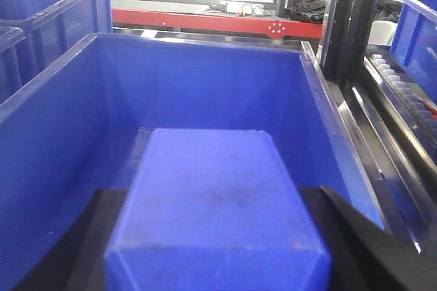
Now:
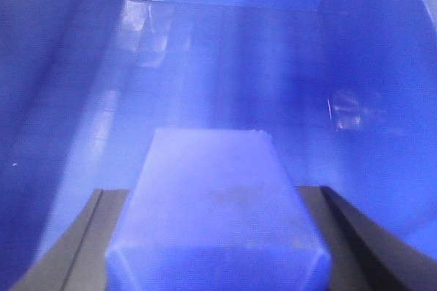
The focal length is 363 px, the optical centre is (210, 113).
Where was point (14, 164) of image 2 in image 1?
[50, 232]
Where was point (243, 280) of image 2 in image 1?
moved
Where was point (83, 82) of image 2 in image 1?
[106, 178]
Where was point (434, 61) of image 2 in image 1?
[328, 146]
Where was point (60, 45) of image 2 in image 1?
[91, 154]
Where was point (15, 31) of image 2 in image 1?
[68, 138]
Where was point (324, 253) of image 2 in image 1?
on the gripper
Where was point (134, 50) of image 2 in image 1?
hidden
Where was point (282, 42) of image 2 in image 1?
hidden
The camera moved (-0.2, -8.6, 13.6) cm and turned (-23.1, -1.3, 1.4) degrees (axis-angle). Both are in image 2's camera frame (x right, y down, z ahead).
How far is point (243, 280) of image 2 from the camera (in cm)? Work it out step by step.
Match in image 1: it moved, so can't triangulate
Depth by eye ~ 6.8 cm
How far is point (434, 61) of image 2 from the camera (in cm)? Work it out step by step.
Match in image 1: (328, 146)
Lens distortion: small
Without the rotation = (328, 146) rotated by (23.1, 1.3, -1.4) degrees = (342, -8)
Shift in x = 342 - 434 = -92 px
Pixels from centre = 342 - 210 = 132 px
Depth = (focal length * move right - pixels from centre * move ahead) / shift = (363 * (-0.2) - 132 * 13.6) / (-92) = (-72.6 - 1795.2) / (-92) = -1867.8 / (-92) = 20.3 cm
